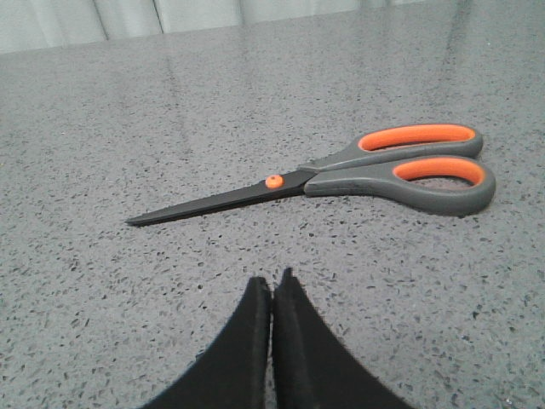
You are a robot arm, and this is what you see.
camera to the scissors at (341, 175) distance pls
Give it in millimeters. 225 mm
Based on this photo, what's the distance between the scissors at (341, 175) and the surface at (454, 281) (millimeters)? 79 mm
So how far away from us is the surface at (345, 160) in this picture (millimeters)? 235 mm
